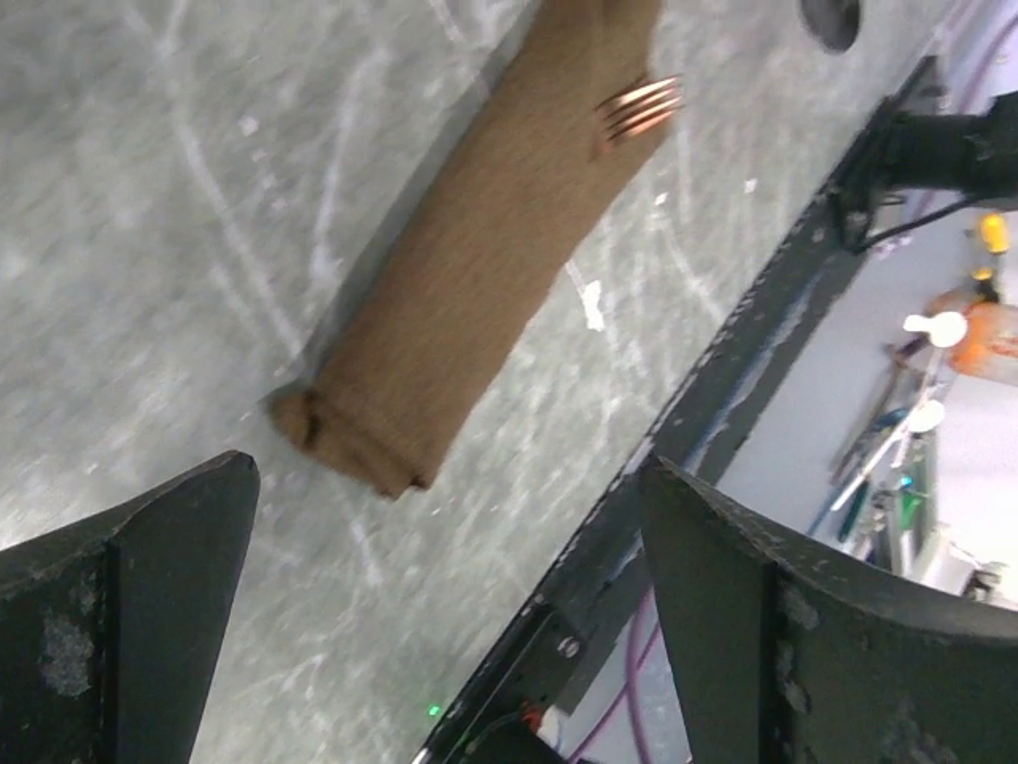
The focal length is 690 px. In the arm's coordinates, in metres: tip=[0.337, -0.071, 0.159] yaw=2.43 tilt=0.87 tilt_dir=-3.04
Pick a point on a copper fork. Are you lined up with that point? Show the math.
Copper fork: at (630, 112)
Spot straight below the gripper: (204, 338)
Error right in the picture ≈ 0.212 m
Error up in the picture ≈ 0.092 m
Picture right, in the arm's axes = (cos(yaw), sin(yaw)) = (cos(2.43), sin(2.43)) = (-0.757, 0.653)
Picture up, in the arm's axes = (-sin(yaw), cos(yaw)) = (-0.653, -0.757)
Move = error right × picture right + error up × picture up = 0.212 × (-0.757, 0.653) + 0.092 × (-0.653, -0.757) = (-0.221, 0.069) m
Goal = tip + move = (0.337, -0.071) + (-0.221, 0.069) = (0.116, -0.002) m
Distance to move = √((-0.221)² + 0.069²) = 0.232 m
Lined up (within 0.02 m)? 0.232 ≥ 0.02, so no
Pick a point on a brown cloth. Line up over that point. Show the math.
Brown cloth: at (522, 191)
Spot straight below the gripper: (204, 338)
Error right in the picture ≈ 0.138 m
Error up in the picture ≈ 0.054 m
Picture right, in the arm's axes = (cos(yaw), sin(yaw)) = (cos(2.43), sin(2.43)) = (-0.757, 0.653)
Picture up, in the arm's axes = (-sin(yaw), cos(yaw)) = (-0.653, -0.757)
Move = error right × picture right + error up × picture up = 0.138 × (-0.757, 0.653) + 0.054 × (-0.653, -0.757) = (-0.140, 0.049) m
Goal = tip + move = (0.337, -0.071) + (-0.140, 0.049) = (0.197, -0.022) m
Distance to move = √((-0.140)² + 0.049²) = 0.148 m
Lined up before the move (within 0.02 m)? 0.148 ≥ 0.02, so no
